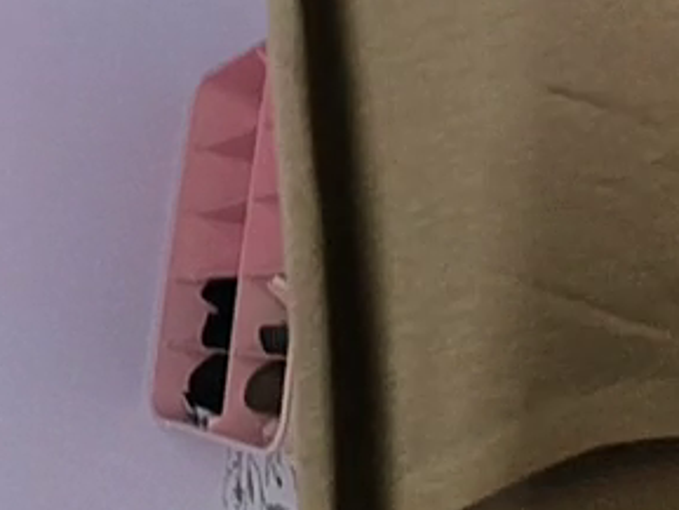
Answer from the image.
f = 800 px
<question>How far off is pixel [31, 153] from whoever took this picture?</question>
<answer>0.638 meters from the camera.</answer>
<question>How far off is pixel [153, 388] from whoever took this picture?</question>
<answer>0.668 meters from the camera.</answer>
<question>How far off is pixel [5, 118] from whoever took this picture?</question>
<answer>0.627 meters from the camera.</answer>
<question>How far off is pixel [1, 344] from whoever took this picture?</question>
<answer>0.615 meters from the camera.</answer>
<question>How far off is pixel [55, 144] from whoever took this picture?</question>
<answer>0.648 meters from the camera.</answer>
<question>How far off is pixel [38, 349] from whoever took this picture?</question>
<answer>0.632 meters from the camera.</answer>
